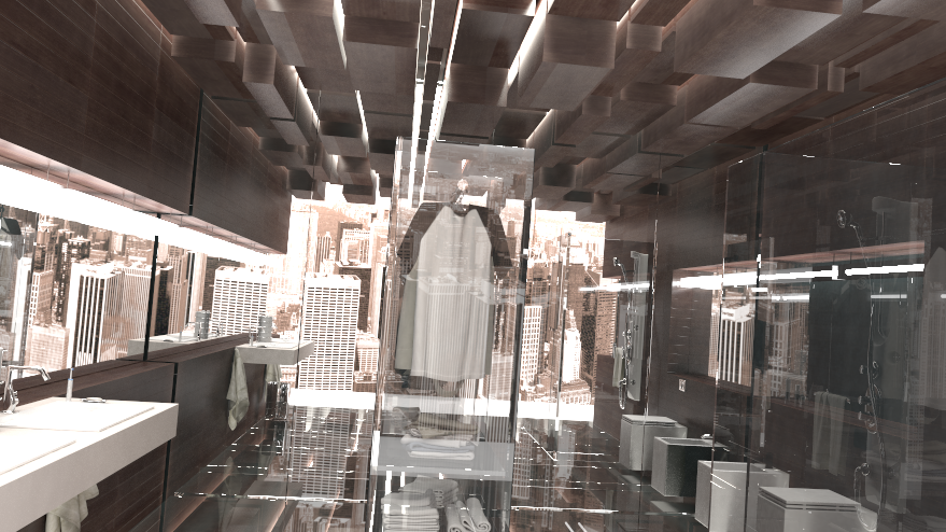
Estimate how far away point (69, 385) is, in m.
3.674
